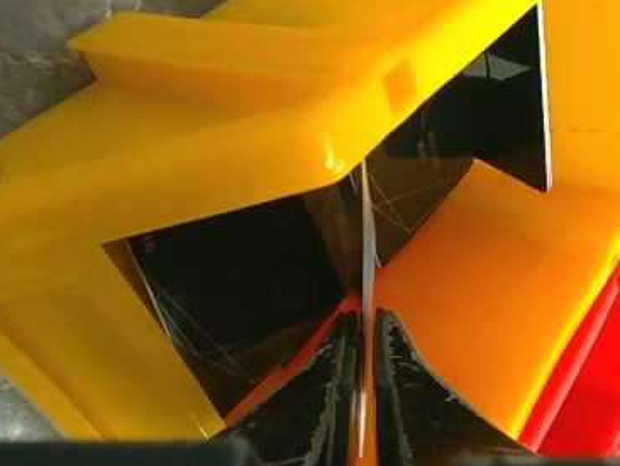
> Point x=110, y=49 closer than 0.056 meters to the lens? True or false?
False.
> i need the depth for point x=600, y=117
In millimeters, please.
197 millimeters.
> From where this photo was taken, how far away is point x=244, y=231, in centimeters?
16.8 centimeters.
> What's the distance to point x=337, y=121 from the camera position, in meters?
0.084 meters.
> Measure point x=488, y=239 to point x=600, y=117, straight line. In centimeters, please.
5.1 centimeters.
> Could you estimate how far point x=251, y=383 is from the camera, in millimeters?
182 millimeters.
